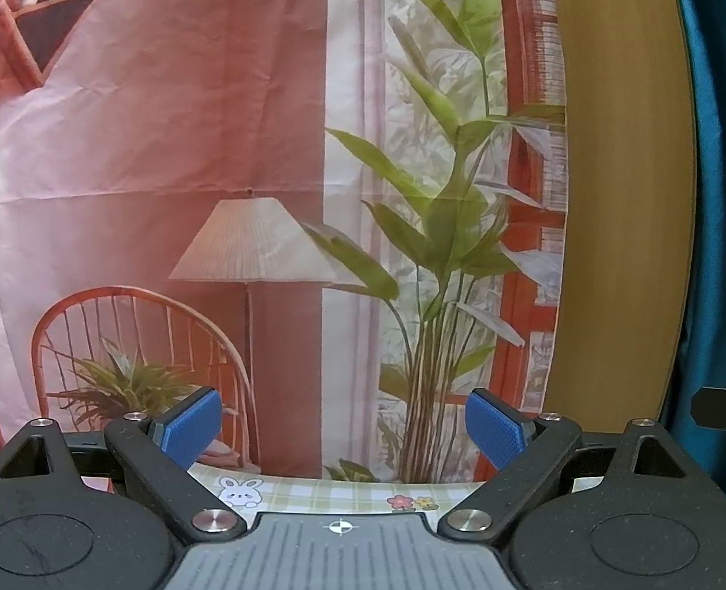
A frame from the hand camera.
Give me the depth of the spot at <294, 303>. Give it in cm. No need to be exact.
Maybe 62 cm.

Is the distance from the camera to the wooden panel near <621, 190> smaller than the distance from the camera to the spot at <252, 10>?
no

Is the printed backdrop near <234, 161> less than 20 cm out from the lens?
no

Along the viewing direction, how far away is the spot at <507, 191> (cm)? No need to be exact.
The depth is 59 cm.

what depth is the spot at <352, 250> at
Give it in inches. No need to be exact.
23 in from the camera.

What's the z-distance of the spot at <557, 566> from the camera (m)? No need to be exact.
Approximately 0.05 m.

